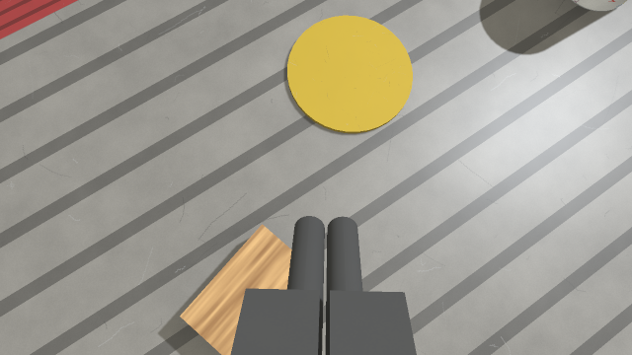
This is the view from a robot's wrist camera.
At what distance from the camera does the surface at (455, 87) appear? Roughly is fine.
15 in from the camera.
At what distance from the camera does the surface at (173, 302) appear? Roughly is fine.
13 in from the camera.
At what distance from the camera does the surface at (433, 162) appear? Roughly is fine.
14 in from the camera.
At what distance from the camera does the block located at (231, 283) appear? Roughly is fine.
12 in from the camera.
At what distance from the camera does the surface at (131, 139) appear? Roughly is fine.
14 in from the camera.
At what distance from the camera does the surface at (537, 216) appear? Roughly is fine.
14 in from the camera.
